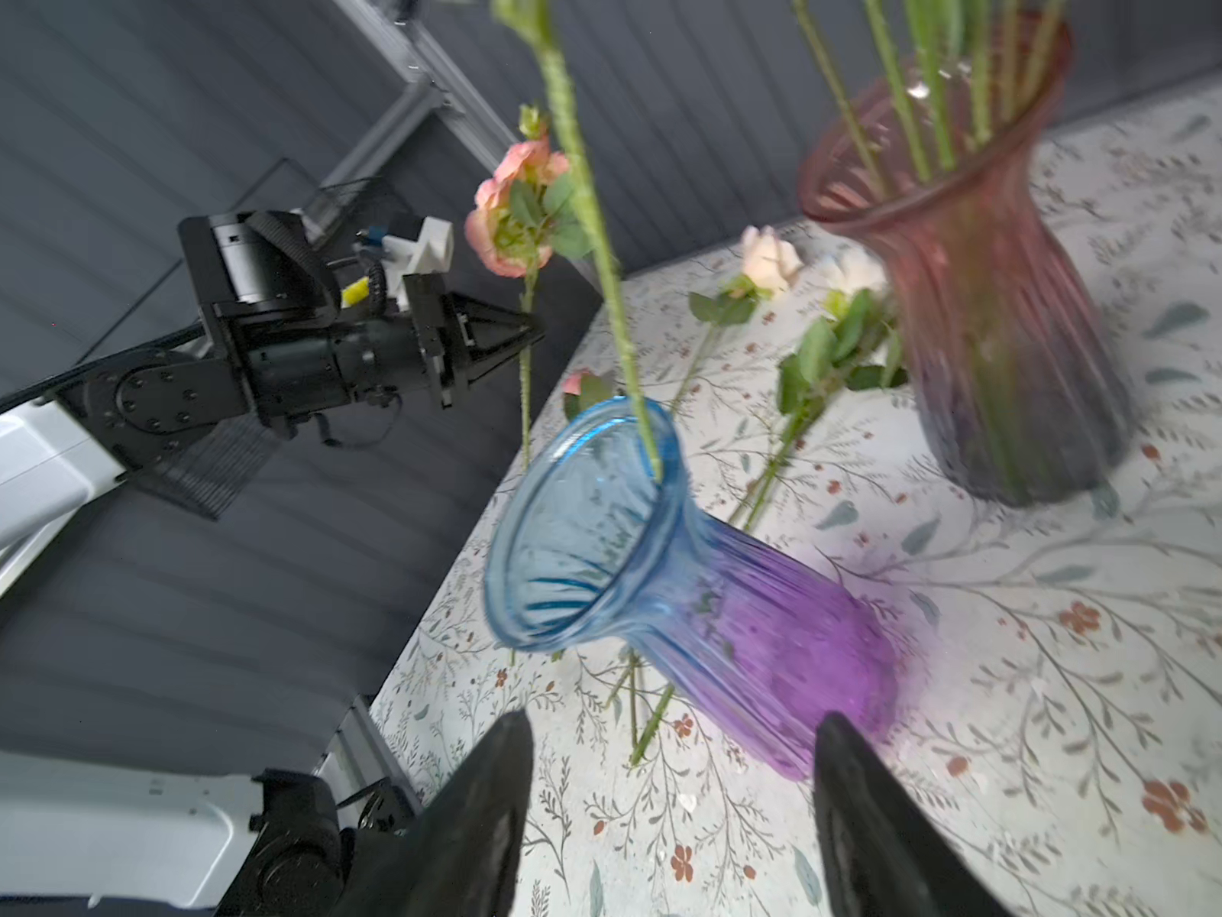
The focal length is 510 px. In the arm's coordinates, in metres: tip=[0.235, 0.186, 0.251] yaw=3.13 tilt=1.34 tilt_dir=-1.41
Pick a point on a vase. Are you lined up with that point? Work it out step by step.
Vase: pixel (573, 536)
Going straight down, the gripper lands at: (988, 902)
Error right in the picture ≈ -0.085 m
Error up in the picture ≈ 0.110 m
Picture right, in the arm's axes = (cos(yaw), sin(yaw)) = (cos(3.13), sin(3.13)) = (-1.000, 0.012)
Picture up, in the arm's axes = (-sin(yaw), cos(yaw)) = (-0.012, -1.000)
Move = error right × picture right + error up × picture up = -0.085 × (-1.000, 0.012) + 0.110 × (-0.012, -1.000) = (0.084, -0.111) m
New position = tip + move = (0.235, 0.186) + (0.084, -0.111) = (0.319, 0.075) m
Length of the move = √(0.084² + (-0.111)²) = 0.139 m
Lined up (within 0.02 m)? 0.139 ≥ 0.02, so no
